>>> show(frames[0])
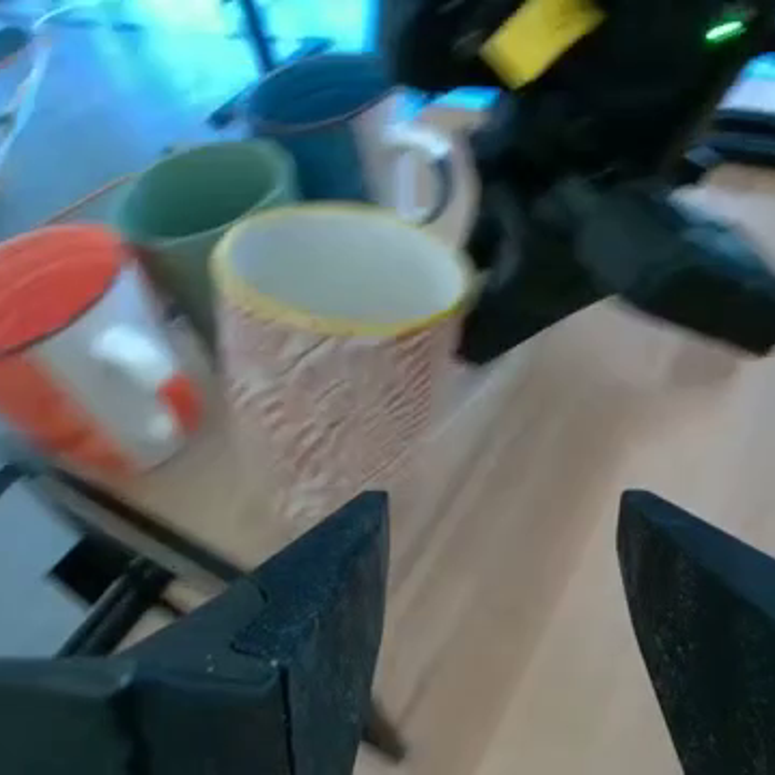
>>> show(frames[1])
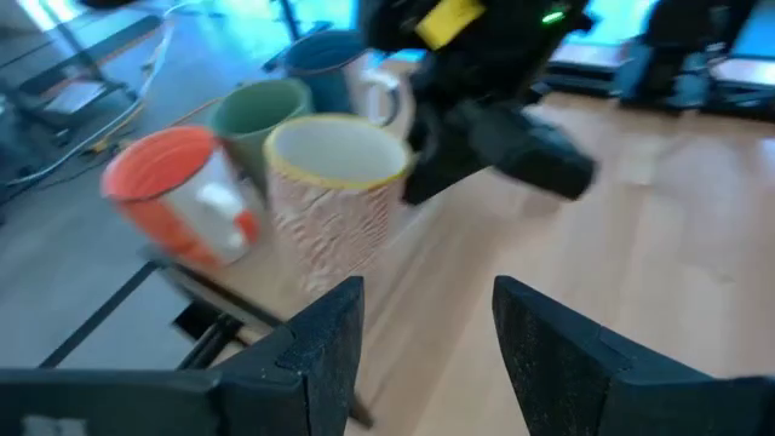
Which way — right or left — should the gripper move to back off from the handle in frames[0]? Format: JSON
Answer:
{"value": "right"}
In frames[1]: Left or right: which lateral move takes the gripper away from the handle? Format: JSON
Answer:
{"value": "right"}
